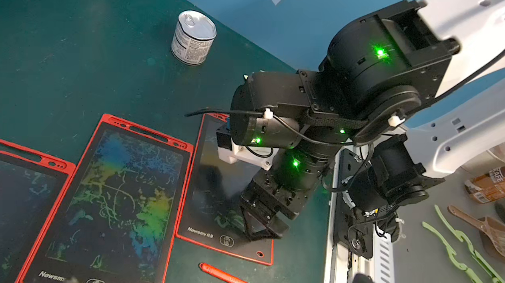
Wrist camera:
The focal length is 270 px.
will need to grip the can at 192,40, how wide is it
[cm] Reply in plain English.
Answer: The can at 192,40 is roughly 7.0 centimeters across.
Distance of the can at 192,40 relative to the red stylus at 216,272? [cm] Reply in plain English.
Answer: The direct distance between the red stylus at 216,272 and the can at 192,40 works out to 34.7 centimeters.
